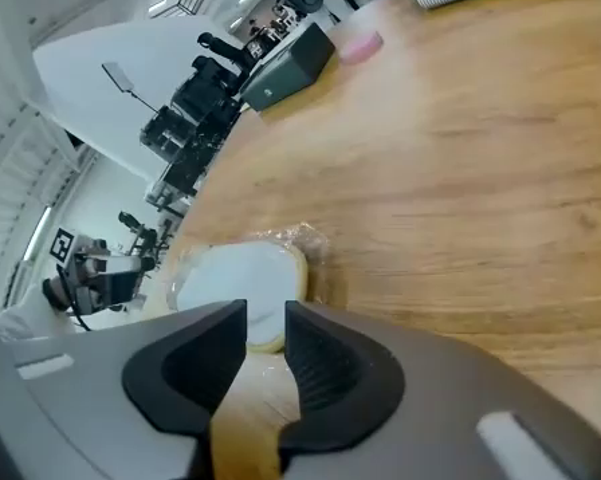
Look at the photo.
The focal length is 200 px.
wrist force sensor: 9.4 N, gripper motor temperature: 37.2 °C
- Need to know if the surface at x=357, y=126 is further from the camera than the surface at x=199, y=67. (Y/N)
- N.
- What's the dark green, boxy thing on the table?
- It looks like a dark green box.
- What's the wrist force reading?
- 9.4 N
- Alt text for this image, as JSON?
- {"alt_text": "Gripper reaching toward a plastic-wrapped item on a wooden tabletop in a bright white room"}
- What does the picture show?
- A gripper's two dark-tipped fingers are over a wooden table, near a pale, rounded item in clear plastic, with a dark box and equipment in the background.
